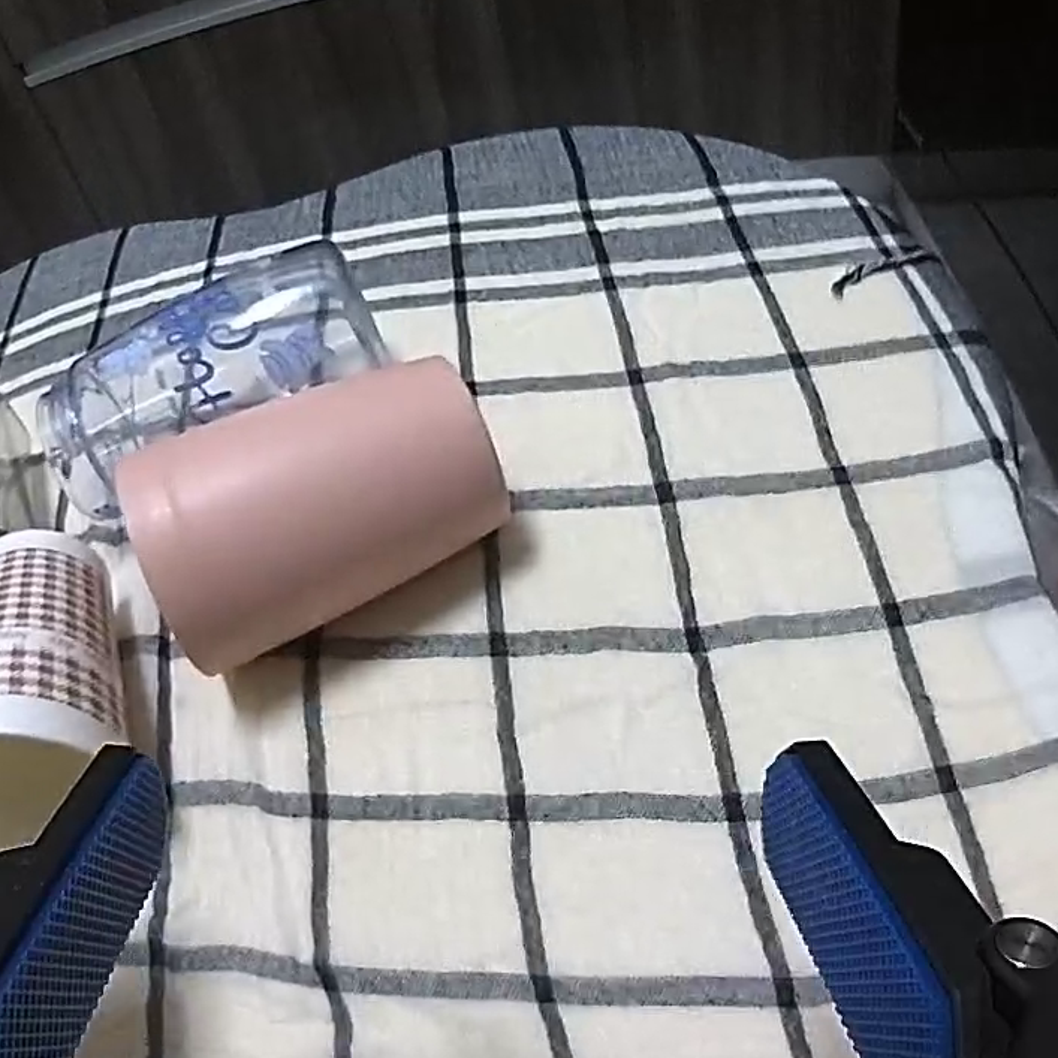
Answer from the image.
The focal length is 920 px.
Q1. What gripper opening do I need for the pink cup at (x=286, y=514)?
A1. Around 65 mm across.

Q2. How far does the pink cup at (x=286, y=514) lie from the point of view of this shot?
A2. It's 251 mm away.

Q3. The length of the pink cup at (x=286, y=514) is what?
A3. I'd guess 105 mm.

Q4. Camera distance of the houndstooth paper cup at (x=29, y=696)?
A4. About 228 mm from the camera.

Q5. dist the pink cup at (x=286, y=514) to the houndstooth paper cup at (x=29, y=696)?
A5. Just about 89 mm.

